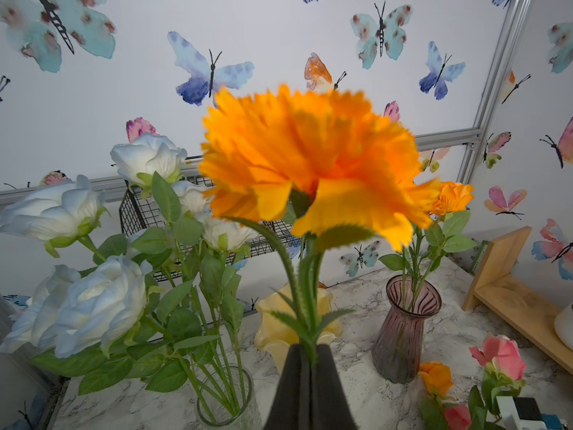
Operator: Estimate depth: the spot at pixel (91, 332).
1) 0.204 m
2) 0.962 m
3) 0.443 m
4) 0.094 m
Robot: 1) 0.204 m
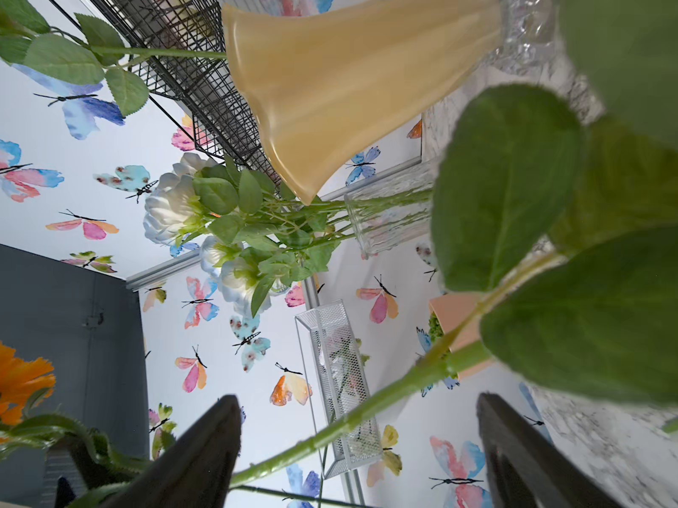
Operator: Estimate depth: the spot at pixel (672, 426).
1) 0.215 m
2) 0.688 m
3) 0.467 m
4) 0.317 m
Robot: 1) 0.215 m
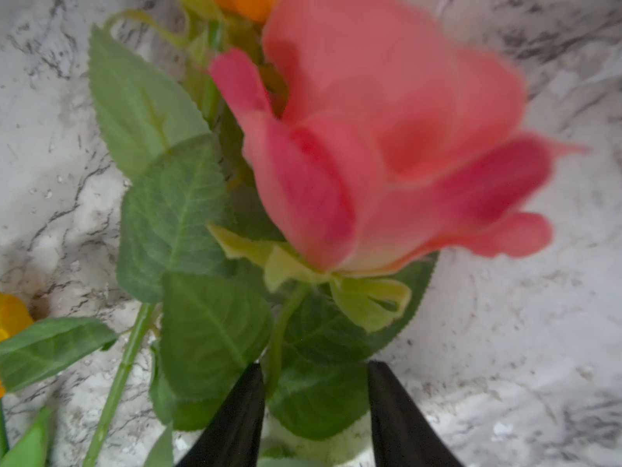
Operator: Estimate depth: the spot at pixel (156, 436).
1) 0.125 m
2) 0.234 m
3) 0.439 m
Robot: 1) 0.125 m
